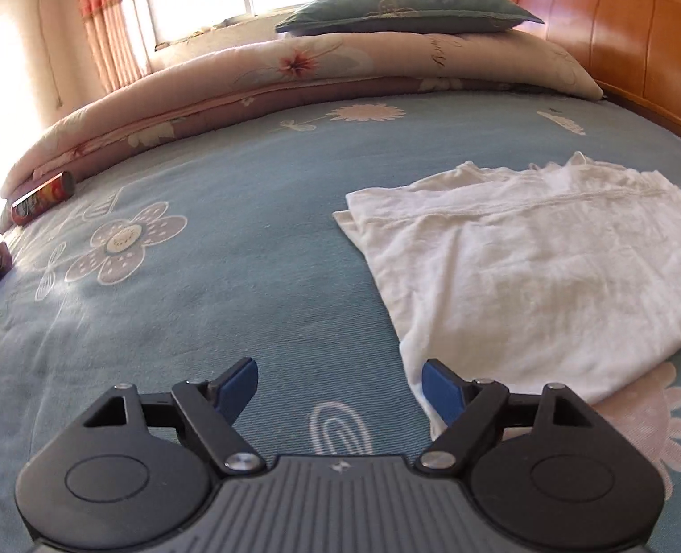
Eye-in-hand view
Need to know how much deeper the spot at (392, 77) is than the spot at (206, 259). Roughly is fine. 449 mm
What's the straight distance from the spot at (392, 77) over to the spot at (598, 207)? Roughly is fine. 610 mm
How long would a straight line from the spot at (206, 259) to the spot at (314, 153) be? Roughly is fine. 229 mm
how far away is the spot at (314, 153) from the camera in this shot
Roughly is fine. 418 mm
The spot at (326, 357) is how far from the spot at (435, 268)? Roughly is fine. 100 mm
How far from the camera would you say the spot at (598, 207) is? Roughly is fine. 298 mm
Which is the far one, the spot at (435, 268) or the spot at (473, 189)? The spot at (473, 189)
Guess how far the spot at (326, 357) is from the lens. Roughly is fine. 187 mm
